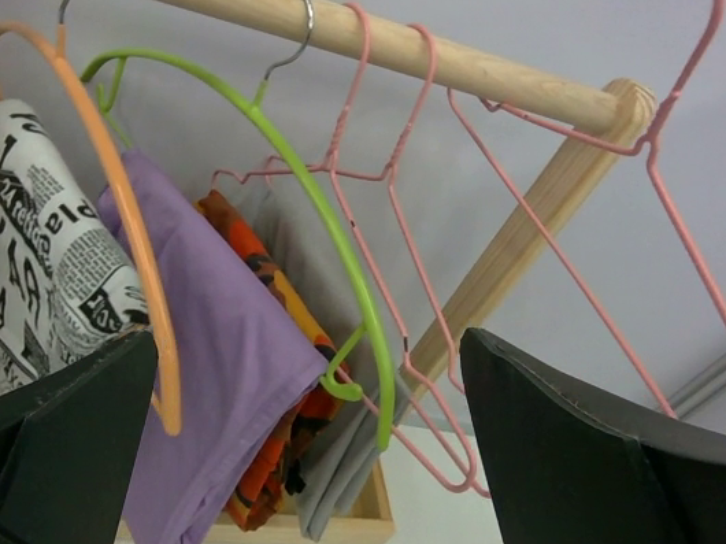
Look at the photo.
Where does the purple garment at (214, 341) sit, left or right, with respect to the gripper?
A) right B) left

B

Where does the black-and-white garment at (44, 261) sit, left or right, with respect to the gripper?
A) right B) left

B

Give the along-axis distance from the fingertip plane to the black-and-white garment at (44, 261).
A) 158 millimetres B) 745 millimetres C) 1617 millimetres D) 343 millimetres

A

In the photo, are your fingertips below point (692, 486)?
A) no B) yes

A

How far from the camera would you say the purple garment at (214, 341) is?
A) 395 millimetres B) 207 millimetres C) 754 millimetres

A

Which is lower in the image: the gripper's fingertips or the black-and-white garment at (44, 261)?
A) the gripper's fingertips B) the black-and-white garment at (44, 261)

A

